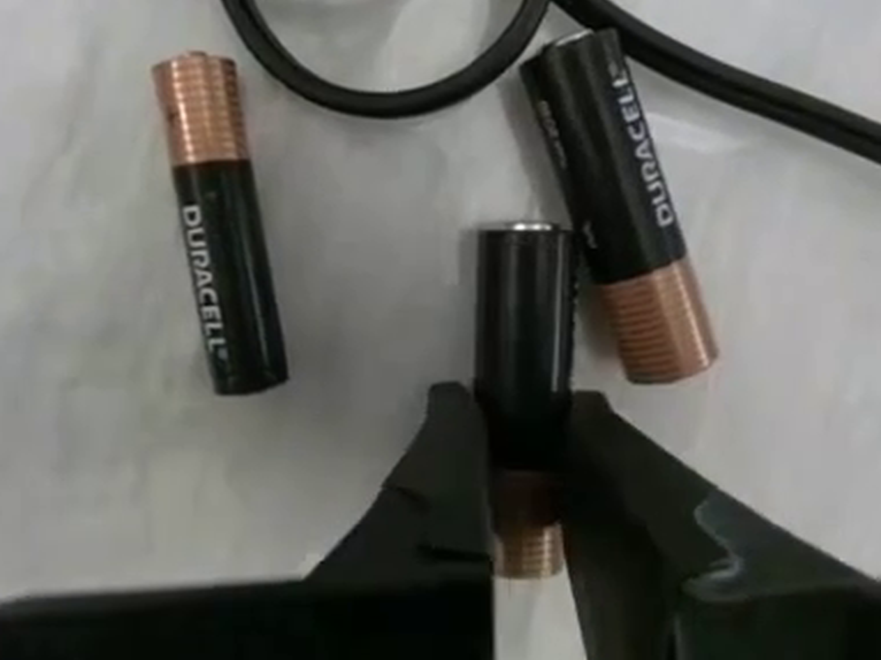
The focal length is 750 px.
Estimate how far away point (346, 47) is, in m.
0.102
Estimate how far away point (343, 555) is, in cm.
6.3
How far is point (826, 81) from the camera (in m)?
0.115
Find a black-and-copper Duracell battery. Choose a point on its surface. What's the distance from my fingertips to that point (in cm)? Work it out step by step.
Where the fingertips would meet: pixel (542, 440), depth ≈ 10.9 cm
Black-and-copper Duracell battery: pixel (198, 93), depth ≈ 9.4 cm
Forward = object depth - fingertip depth = 9.4 - 10.9 = -1.5 cm
Right of the fingertips ≈ -4.5 cm
Down from the fingertips ≈ -4.6 cm
Total distance = √(forward² + right² + down²) = √((-1.5)² + (-4.5)² + (-4.6)²) = 6.6 cm
